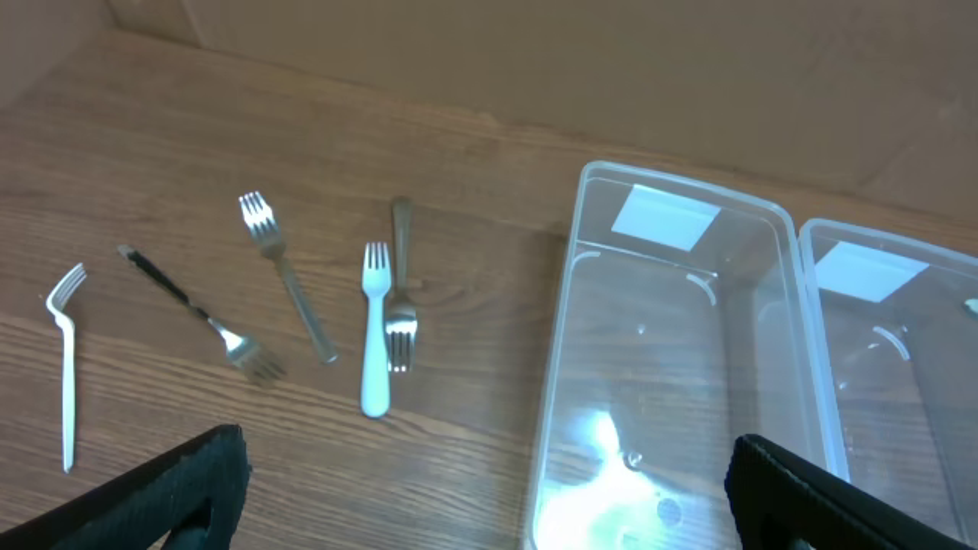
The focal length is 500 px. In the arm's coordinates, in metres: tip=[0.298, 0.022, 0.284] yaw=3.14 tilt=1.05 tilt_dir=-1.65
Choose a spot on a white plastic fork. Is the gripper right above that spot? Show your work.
White plastic fork: pixel (375, 387)
Spot straight below the gripper: below the image
Gap right in the image ≈ -0.052 m
Gap up in the image ≈ 0.120 m
Image right, in the arm's axes = (cos(yaw), sin(yaw)) = (cos(3.14), sin(3.14)) = (-1.000, 0.002)
Image up, in the arm's axes = (-sin(yaw), cos(yaw)) = (-0.002, -1.000)
Move = gap right × image right + gap up × image up = -0.052 × (-1.000, 0.002) + 0.120 × (-0.002, -1.000) = (0.052, -0.120) m
New position = tip + move = (0.298, 0.022) + (0.052, -0.120) = (0.350, -0.098) m
Distance to move = √(0.052² + (-0.120)²) = 0.131 m
Lined up (within 0.02 m)? 0.131 ≥ 0.02, so no
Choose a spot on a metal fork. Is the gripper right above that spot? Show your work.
Metal fork: pixel (255, 211)
Spot straight below the gripper: below the image
Gap right in the image ≈ -0.182 m
Gap up in the image ≈ 0.281 m
Image right, in the arm's axes = (cos(yaw), sin(yaw)) = (cos(3.14), sin(3.14)) = (-1.000, 0.002)
Image up, in the arm's axes = (-sin(yaw), cos(yaw)) = (-0.002, -1.000)
Move = gap right × image right + gap up × image up = -0.182 × (-1.000, 0.002) + 0.281 × (-0.002, -1.000) = (0.181, -0.281) m
New position = tip + move = (0.298, 0.022) + (0.181, -0.281) = (0.479, -0.259) m
Distance to move = √(0.181² + (-0.281)²) = 0.334 m
Lined up (within 0.02 m)? 0.334 ≥ 0.02, so no
